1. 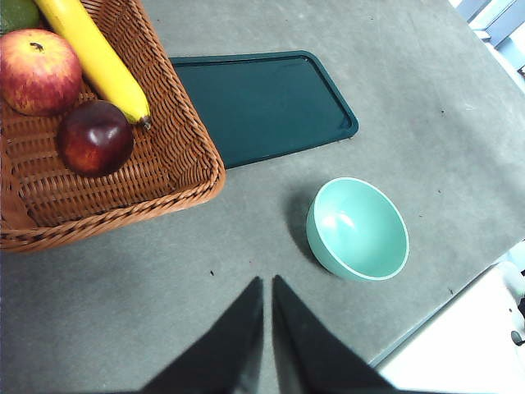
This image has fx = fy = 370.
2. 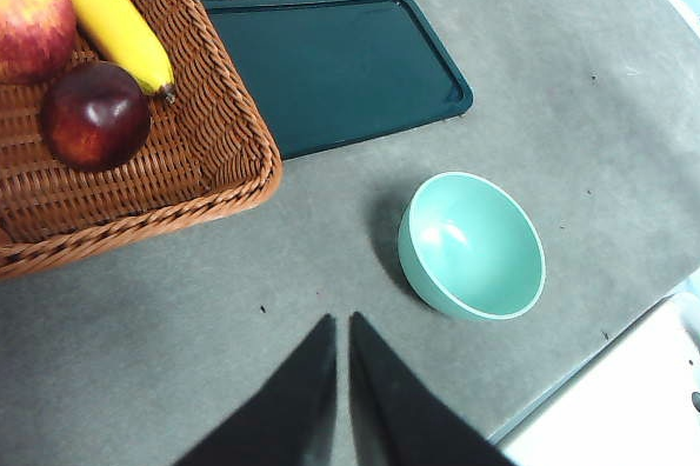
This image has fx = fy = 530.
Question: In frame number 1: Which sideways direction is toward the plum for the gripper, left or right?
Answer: Left.

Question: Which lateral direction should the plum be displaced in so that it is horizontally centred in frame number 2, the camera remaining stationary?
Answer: Right.

